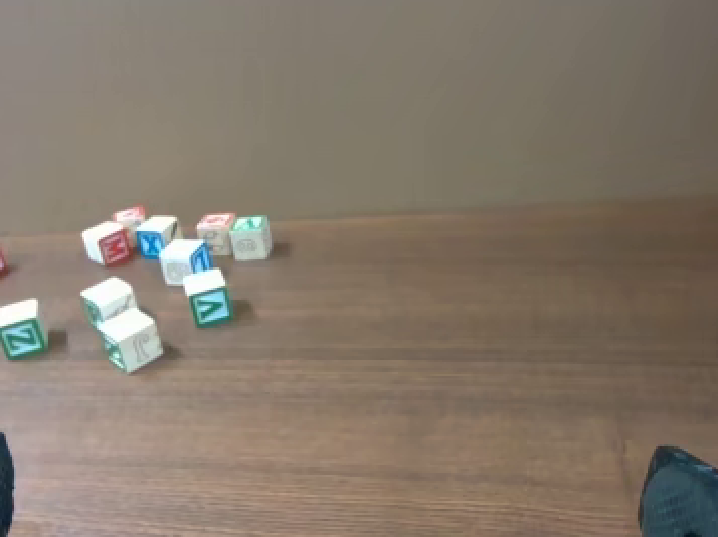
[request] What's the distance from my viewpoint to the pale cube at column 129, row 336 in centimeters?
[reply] ~45.5 cm
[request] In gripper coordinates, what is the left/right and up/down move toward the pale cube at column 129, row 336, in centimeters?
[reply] Left 14.0 cm and down 18.1 cm
